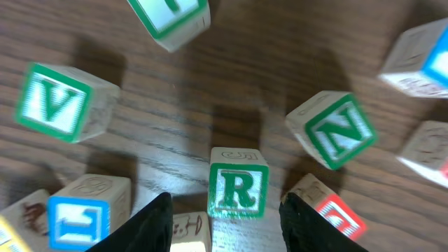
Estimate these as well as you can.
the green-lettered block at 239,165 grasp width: 2.9 centimetres
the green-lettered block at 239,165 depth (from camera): 11.4 centimetres
